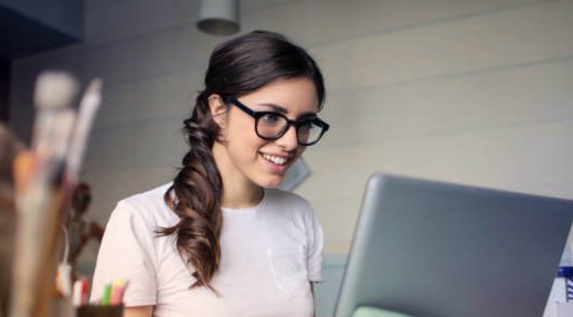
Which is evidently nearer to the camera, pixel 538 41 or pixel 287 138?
pixel 287 138

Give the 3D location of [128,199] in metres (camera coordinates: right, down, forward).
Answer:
(-0.35, 0.09, 1.18)

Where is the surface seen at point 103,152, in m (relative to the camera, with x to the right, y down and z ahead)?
(-1.12, -0.03, 3.20)

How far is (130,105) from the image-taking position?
3149 millimetres

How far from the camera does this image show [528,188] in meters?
2.14

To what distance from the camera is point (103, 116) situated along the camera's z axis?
10.6ft

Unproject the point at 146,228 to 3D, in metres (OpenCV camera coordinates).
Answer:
(-0.30, 0.15, 1.13)

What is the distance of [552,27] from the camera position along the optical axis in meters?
2.18

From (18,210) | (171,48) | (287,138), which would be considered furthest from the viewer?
(171,48)

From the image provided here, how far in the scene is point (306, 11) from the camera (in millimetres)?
2700

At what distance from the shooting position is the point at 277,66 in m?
1.21

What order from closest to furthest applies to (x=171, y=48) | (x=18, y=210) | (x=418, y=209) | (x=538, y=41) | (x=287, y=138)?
(x=18, y=210) < (x=418, y=209) < (x=287, y=138) < (x=538, y=41) < (x=171, y=48)

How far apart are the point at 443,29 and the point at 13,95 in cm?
278

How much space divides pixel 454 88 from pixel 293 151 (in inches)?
52.7

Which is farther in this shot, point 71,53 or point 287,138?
point 71,53

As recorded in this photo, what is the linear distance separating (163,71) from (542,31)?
1.95 meters

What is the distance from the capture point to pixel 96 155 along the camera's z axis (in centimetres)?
322

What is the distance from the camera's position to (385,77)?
97.4 inches

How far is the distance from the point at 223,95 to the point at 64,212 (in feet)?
3.13

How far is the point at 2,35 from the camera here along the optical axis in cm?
320

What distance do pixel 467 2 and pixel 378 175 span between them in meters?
2.03

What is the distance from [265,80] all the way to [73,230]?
2.18 meters

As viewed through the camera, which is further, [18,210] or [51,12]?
[51,12]
